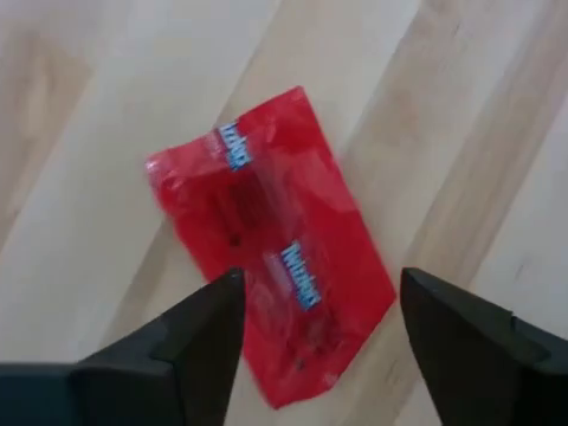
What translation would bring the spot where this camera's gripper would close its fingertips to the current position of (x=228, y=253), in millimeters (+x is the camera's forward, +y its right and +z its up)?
(29, -31, 5)

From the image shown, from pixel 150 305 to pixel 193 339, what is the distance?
0.085 meters

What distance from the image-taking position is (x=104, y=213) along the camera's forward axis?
0.445 ft

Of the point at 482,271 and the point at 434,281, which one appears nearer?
the point at 434,281

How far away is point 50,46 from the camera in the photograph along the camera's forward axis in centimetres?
12.7

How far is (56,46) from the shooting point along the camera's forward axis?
5.01 inches

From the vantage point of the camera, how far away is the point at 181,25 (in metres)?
0.132

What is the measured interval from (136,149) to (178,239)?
3.5 centimetres

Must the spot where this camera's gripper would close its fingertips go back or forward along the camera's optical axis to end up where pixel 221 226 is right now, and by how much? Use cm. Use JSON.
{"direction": "forward", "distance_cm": 2.8}

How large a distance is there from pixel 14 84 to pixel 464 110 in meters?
0.163

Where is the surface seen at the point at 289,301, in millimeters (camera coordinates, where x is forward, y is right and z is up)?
(142, 2, -33)

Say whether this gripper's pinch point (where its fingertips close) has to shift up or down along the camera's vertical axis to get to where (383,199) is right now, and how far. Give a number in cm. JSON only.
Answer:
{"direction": "up", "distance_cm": 2.5}

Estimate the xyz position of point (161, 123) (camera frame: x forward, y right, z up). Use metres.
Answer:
(0.135, -0.043, 0.031)

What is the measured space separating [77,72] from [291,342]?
122mm

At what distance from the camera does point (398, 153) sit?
0.491 feet

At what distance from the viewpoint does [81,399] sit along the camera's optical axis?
36mm

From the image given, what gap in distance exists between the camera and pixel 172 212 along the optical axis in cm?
13.7

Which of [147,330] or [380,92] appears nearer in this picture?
[147,330]

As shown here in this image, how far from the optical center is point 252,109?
0.135 metres

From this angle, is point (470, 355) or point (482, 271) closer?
point (470, 355)

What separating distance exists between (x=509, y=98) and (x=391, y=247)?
7.8cm

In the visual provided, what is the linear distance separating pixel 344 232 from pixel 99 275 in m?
0.090

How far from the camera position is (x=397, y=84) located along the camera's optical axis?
0.481 ft

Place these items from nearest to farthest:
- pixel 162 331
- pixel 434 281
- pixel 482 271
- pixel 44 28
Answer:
pixel 162 331 < pixel 434 281 < pixel 44 28 < pixel 482 271

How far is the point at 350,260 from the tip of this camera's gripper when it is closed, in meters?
0.037

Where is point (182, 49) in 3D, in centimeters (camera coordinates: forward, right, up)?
(13.3, -3.5, 5.7)

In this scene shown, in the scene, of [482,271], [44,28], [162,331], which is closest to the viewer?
[162,331]
